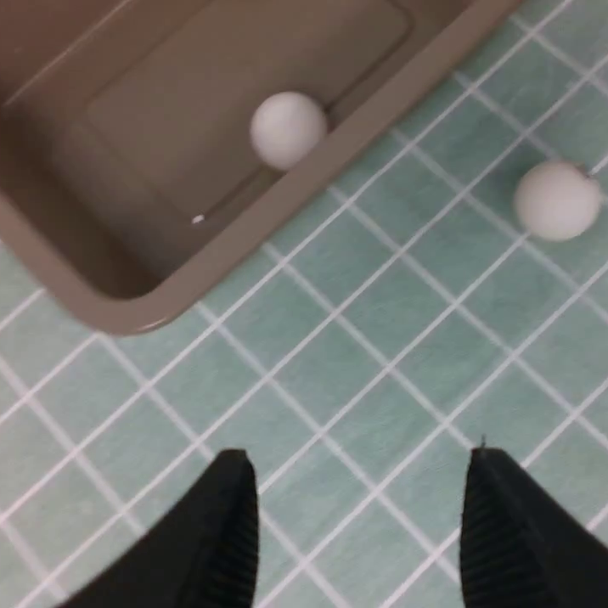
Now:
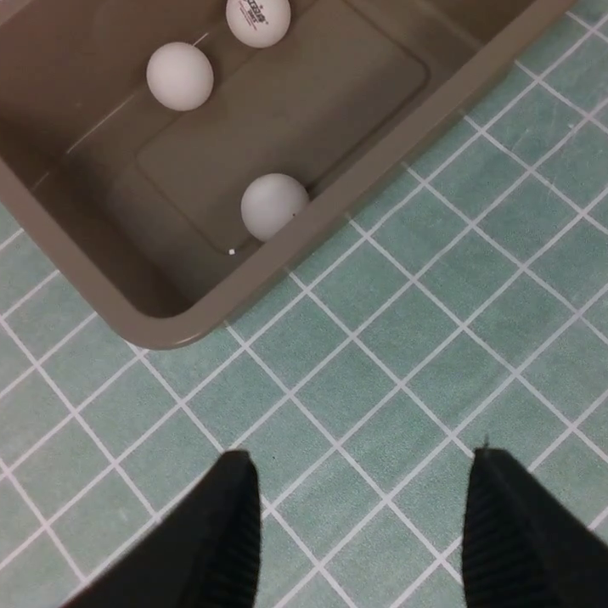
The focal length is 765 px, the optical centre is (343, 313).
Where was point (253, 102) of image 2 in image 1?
[223, 51]
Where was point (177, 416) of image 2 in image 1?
[142, 400]
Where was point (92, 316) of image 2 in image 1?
[42, 291]
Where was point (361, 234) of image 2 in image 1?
[342, 202]
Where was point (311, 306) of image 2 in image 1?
[288, 280]
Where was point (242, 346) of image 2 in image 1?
[213, 324]
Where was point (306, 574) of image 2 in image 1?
[291, 571]
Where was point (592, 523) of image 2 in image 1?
[595, 519]
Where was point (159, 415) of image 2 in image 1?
[122, 399]
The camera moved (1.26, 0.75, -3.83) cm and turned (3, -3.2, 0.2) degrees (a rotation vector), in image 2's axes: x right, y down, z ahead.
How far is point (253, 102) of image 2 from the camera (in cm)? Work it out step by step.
In image 1: (223, 51)
Lens distortion: small
With the camera's turn undone = (223, 51) rotated by (-3, 3.2, -0.2) degrees = (267, 97)
Parallax in x = 267 - 253 = 14 px
Pixels from centre = 267 - 343 = -76 px
Depth = (focal length * move right - pixels from centre * move ahead) / parallax = (765 * 1.26 - (-76) * (-3.83)) / 14 = (963.9 - 291.08) / 14 = 672.82 / 14 = 48.1 cm
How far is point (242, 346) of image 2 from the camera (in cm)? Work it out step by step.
In image 1: (213, 324)
Lens distortion: small
With the camera's turn undone = (213, 324) rotated by (-3, 3.2, -0.2) degrees = (256, 364)
Parallax in y = 364 - 346 = 18 px
Pixels from centre = 364 - 313 = 51 px
Depth = (focal length * move down - pixels from centre * move ahead) / parallax = (765 * 0.75 - 51 * (-3.83)) / 18 = (573.75 - (-195.33)) / 18 = 769.08 / 18 = 42.7 cm
